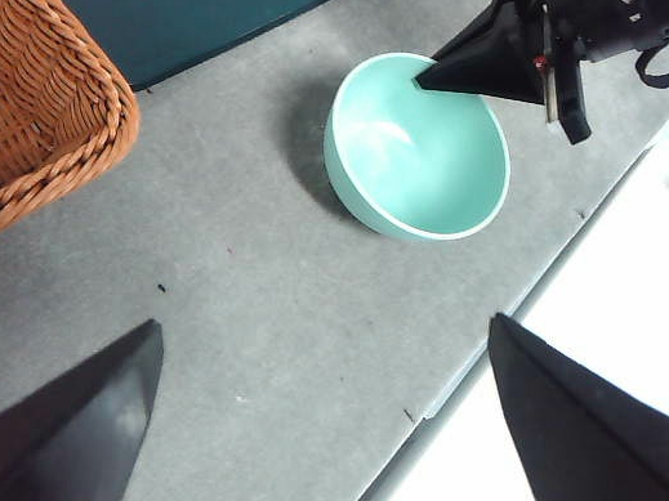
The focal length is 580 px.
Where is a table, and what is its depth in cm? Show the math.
Pixel: (267, 308)
Opposite edges: (160, 84), (442, 388)
Span in the image = √((442 − 160)² + (388 − 84)²) = 415 px
True span ≈ 25.3 cm
Distance = focal length × true span ÷ span in the image = 580 × 25.3 ÷ 415 = 35.4 cm
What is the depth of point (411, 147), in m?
0.409
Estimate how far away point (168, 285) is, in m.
0.317
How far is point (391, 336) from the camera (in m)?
0.355
